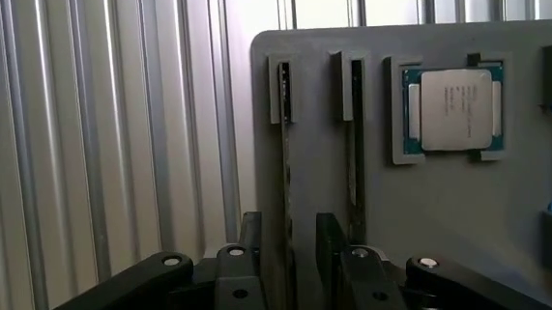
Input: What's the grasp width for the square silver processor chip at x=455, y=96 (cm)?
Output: Around 3.8 centimetres.
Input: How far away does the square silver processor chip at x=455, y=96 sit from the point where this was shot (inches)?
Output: Around 7.8 inches.
